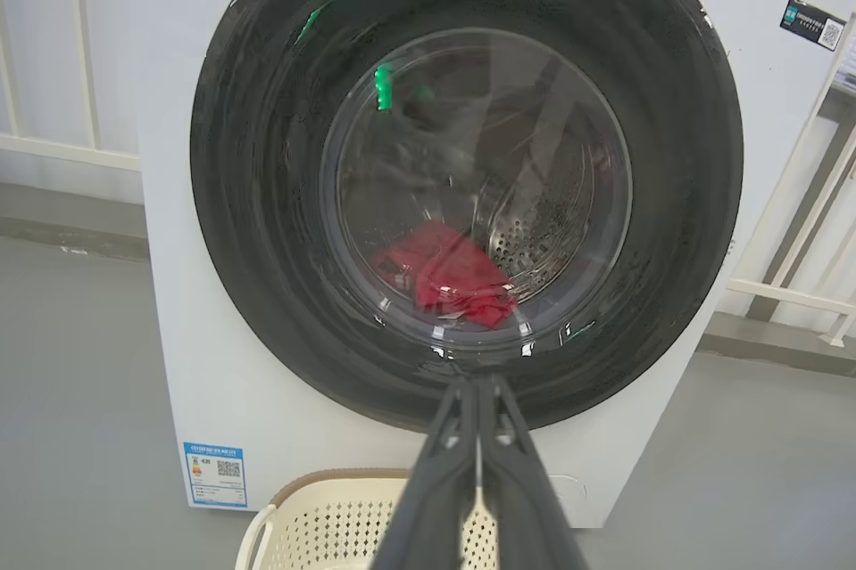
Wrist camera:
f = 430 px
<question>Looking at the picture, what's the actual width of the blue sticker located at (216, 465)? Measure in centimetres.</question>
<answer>6.2</answer>
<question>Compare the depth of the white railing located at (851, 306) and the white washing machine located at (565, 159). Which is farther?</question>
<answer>white railing</answer>
